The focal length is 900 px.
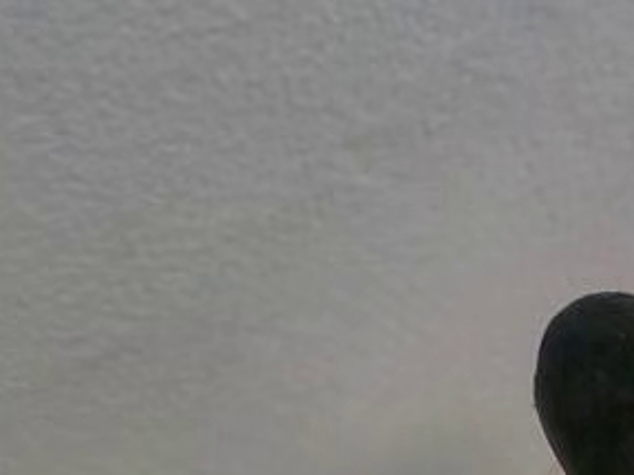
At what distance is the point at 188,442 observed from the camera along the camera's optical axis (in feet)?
0.894

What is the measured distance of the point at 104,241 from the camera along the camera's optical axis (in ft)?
0.651

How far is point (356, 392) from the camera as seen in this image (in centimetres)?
28.9

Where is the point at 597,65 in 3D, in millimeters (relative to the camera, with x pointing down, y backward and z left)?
(-41, -221, -66)

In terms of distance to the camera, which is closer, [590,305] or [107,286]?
[590,305]

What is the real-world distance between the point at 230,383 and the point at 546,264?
0.101 meters

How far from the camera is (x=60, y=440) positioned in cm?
24.6

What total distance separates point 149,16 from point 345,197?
75 millimetres

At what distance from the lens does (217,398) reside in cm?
26.1

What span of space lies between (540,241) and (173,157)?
124 mm

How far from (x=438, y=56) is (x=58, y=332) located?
10.9 centimetres

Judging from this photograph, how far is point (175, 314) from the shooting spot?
226mm

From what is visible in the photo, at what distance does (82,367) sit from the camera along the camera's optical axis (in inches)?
8.93

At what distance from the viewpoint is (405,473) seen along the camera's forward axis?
1.140ft

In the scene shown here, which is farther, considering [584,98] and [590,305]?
[584,98]

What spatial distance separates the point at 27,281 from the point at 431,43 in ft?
0.338

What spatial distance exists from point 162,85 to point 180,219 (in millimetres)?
39

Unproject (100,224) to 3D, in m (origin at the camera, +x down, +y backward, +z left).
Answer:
(-0.003, -0.194, 0.047)

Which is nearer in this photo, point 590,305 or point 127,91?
point 590,305

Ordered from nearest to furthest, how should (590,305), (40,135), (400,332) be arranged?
(590,305)
(40,135)
(400,332)

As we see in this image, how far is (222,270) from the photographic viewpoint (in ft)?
0.726

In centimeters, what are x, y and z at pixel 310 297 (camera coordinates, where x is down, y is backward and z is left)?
(1.6, -24.3, 0.2)

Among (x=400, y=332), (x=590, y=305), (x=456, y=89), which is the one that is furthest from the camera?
(x=400, y=332)
